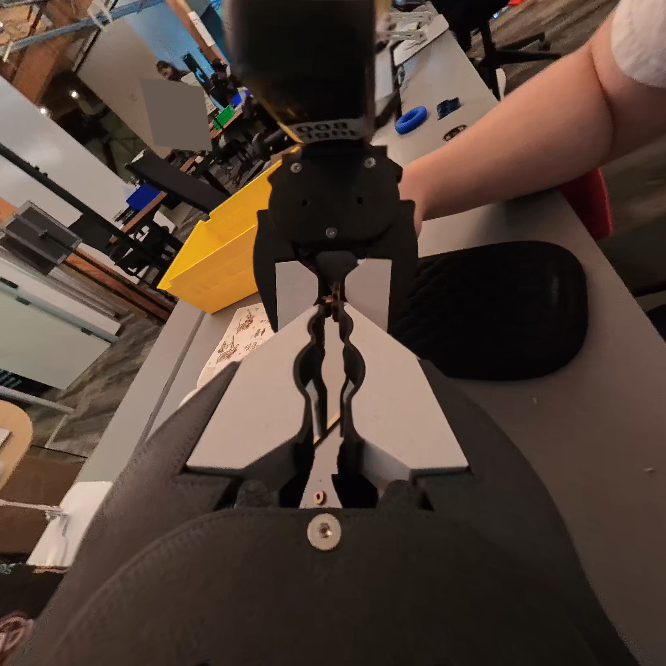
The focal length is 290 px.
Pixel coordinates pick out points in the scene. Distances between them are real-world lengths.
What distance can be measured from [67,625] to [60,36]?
7.55m

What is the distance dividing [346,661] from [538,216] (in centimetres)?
33.1

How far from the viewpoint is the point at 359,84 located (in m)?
0.09

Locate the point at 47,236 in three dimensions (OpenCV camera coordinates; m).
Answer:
(-1.751, -0.590, 1.767)

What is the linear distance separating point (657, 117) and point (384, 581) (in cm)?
34.3

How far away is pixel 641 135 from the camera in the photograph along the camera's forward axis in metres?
0.22

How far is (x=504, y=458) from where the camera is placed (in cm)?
6.6

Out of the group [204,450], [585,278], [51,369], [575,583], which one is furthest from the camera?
[51,369]

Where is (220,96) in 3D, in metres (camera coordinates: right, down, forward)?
(-1.521, -3.190, 3.890)

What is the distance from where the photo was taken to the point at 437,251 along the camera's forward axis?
1.029 feet

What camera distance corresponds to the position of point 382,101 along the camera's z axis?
71.7 cm

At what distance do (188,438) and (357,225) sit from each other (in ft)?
0.42

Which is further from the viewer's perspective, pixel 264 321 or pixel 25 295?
pixel 25 295

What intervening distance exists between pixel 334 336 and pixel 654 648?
0.28m

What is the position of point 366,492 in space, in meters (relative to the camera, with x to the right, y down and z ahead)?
(0.025, 0.119, 0.212)

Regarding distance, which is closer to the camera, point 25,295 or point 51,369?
point 25,295

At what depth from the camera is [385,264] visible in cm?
15.6

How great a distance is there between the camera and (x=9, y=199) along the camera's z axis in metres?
3.60

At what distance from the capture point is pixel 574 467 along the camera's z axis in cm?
15.9

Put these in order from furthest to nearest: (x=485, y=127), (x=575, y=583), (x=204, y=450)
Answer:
1. (x=485, y=127)
2. (x=204, y=450)
3. (x=575, y=583)

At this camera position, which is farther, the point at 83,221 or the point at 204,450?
the point at 83,221

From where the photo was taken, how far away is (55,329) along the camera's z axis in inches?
132.48

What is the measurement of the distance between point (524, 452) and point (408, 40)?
135.1 centimetres
